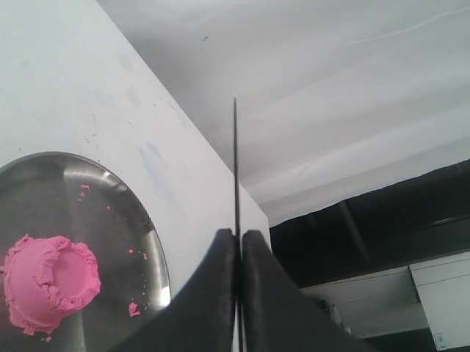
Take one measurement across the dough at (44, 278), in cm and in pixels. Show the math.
Real span: about 7.3 cm
Edges: (13, 245), (75, 311)
Span in the image = sqrt((75 - 13)^2 + (311 - 245)^2) = 91 px
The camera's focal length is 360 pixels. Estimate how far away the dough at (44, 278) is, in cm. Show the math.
Depth = focal length * real span / span in the image = 360 * 7.3 / 91 = 28.9 cm
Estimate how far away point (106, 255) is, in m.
0.389
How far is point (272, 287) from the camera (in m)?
0.081
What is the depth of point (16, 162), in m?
0.309
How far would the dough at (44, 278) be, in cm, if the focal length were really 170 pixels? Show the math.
Depth = focal length * real span / span in the image = 170 * 7.3 / 91 = 13.6 cm
